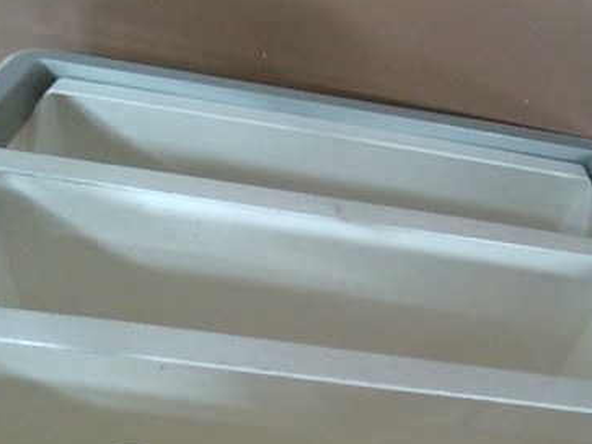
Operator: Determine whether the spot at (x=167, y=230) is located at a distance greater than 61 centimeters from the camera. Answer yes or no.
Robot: No
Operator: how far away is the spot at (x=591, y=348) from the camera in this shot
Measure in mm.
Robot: ~245 millimeters
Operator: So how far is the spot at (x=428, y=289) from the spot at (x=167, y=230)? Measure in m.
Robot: ~0.104 meters
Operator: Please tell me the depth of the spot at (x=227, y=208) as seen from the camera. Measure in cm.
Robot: ~24.0 centimeters
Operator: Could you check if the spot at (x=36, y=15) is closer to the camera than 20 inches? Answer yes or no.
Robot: Yes
